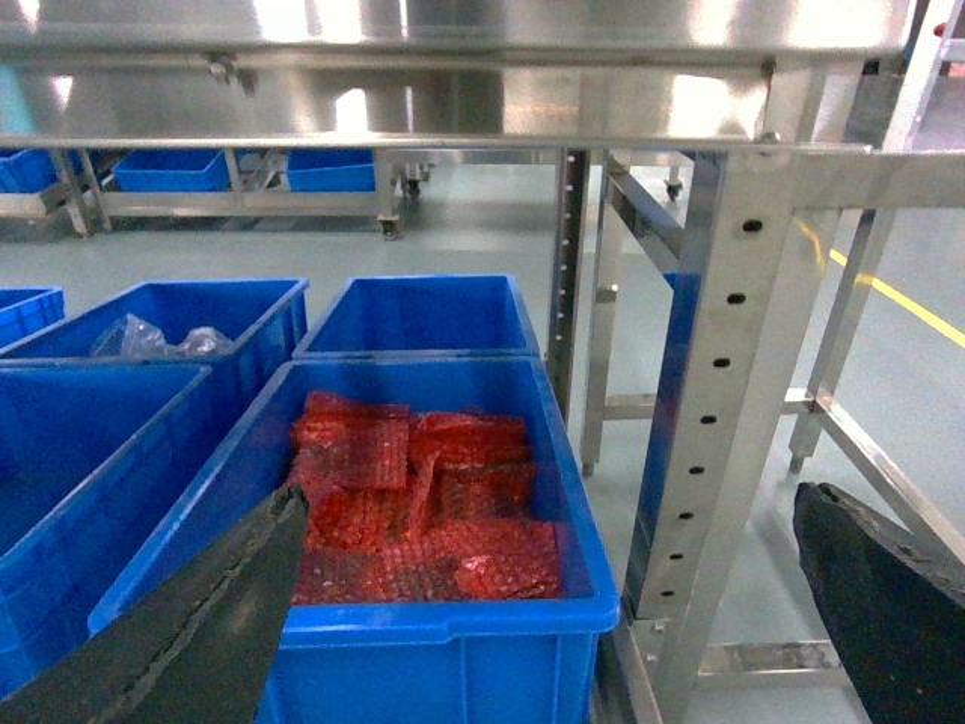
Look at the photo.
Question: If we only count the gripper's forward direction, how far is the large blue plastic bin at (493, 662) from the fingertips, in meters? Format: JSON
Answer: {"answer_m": 0.183}

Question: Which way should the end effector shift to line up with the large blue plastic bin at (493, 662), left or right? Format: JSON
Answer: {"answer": "left"}

